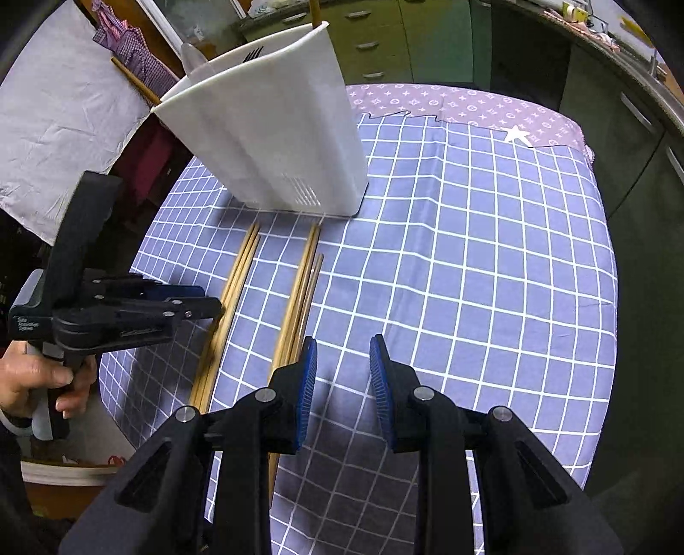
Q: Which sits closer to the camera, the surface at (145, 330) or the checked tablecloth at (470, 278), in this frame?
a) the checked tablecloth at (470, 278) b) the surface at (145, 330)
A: b
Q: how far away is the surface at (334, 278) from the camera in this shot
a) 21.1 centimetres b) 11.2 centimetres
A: a
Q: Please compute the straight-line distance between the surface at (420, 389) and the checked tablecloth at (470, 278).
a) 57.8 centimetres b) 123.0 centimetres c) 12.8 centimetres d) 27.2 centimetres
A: c
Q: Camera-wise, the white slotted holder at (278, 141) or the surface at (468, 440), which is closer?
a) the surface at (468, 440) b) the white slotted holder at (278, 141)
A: a
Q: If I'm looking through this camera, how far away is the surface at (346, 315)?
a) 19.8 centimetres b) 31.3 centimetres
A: a
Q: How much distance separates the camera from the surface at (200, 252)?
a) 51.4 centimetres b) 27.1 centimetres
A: b
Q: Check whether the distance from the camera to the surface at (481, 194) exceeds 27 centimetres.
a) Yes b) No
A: b
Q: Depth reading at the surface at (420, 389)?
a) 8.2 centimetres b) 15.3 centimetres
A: a
